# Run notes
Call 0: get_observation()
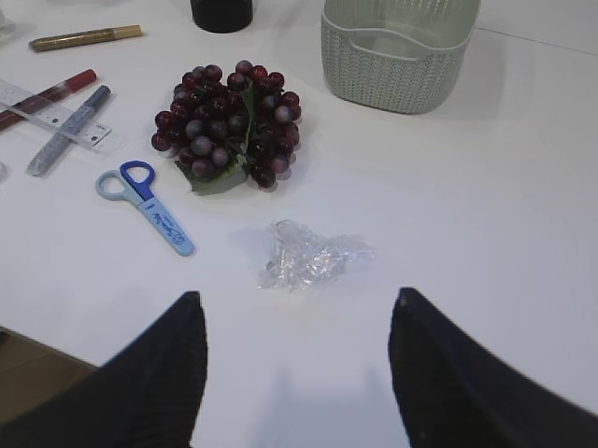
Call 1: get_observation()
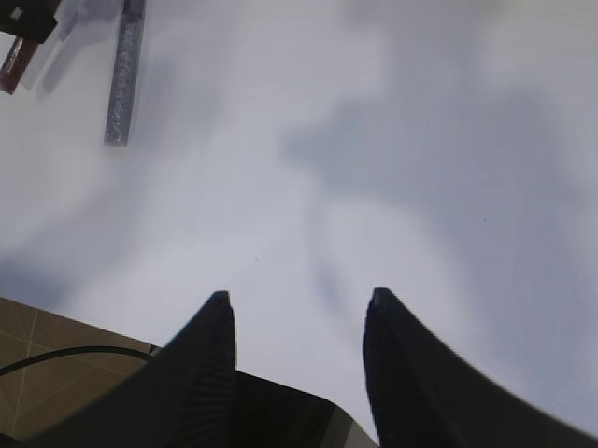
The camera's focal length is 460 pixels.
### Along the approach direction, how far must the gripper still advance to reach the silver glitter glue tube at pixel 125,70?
26.7cm

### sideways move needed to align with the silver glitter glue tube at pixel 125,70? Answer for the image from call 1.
left 12.6cm

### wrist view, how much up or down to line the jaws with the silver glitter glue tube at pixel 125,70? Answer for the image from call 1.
up 2.1cm

